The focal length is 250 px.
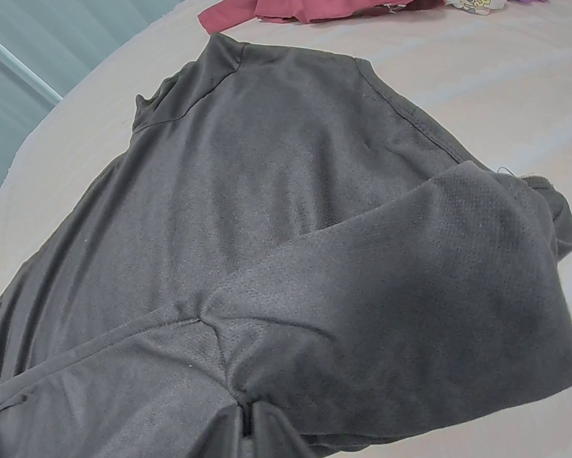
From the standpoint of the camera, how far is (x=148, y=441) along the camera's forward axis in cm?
9.6

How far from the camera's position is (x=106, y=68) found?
2.219 feet

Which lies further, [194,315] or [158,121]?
[158,121]

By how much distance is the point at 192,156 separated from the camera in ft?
0.688

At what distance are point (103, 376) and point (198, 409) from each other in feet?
0.283

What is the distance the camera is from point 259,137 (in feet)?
0.645

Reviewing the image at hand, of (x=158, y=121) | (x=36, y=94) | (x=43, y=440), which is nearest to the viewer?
(x=43, y=440)

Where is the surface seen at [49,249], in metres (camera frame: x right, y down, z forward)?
(-0.275, 0.012, 0.216)

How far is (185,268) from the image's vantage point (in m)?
0.152

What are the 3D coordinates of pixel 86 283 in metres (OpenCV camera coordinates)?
(-0.176, 0.043, 0.176)

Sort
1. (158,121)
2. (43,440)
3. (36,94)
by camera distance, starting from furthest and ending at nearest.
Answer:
(36,94) → (158,121) → (43,440)

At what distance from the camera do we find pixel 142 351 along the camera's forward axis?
0.425 ft

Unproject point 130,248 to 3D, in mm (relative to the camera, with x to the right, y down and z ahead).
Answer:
(-126, 12, 179)

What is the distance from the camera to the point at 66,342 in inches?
5.90

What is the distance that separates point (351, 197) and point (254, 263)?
6.7 cm

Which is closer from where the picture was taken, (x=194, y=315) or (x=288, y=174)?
(x=194, y=315)

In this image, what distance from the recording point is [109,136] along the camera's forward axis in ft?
1.040

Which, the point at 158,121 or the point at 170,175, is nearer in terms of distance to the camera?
the point at 170,175

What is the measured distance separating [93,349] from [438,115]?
1.012 ft

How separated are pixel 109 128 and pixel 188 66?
0.160m

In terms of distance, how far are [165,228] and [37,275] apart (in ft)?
0.663

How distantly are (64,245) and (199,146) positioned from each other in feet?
0.605

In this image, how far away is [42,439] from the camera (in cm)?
10.3
